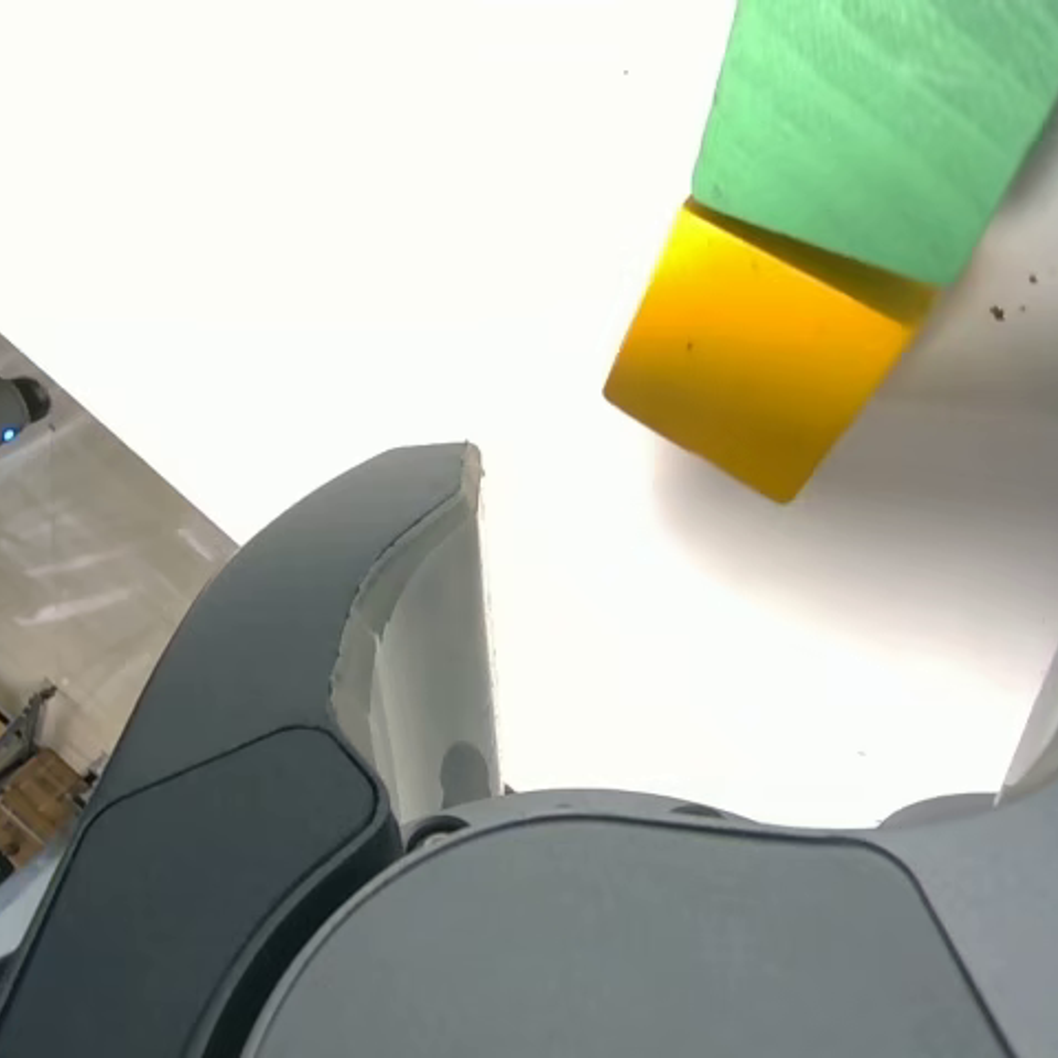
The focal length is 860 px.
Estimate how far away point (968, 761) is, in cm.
21.7
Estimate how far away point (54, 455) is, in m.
2.411
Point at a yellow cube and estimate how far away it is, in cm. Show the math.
Pixel: (765, 336)
Edges: (642, 303), (867, 399)
Apparent span = √((867 − 642)² + (399 − 303)²) = 245 px
Real span ≈ 3.9 cm
Distance = focal length × real span ÷ apparent span = 860 × 3.9 ÷ 245 = 13.7 cm
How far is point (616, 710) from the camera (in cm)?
28.8
